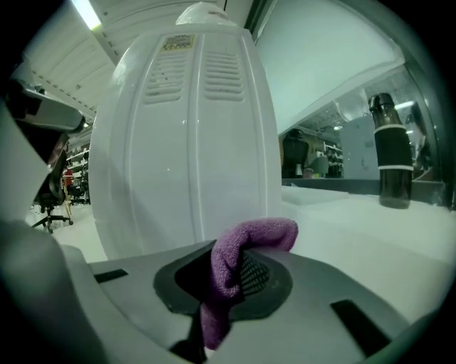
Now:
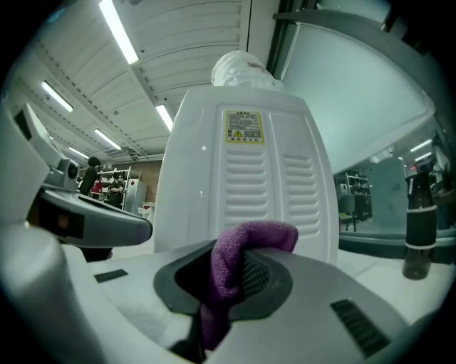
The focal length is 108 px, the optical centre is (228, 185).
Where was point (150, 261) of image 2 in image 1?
on the gripper
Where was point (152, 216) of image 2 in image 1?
hidden
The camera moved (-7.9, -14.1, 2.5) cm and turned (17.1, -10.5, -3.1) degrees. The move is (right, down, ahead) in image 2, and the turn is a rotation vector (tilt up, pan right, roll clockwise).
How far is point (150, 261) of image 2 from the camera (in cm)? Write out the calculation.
Same point in image 1: it moves with the camera, so can't triangulate
Depth ≈ 5.2 cm
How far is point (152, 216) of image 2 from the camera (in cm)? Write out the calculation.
Same point in image 1: hidden, so can't triangulate
Depth ≈ 275.3 cm
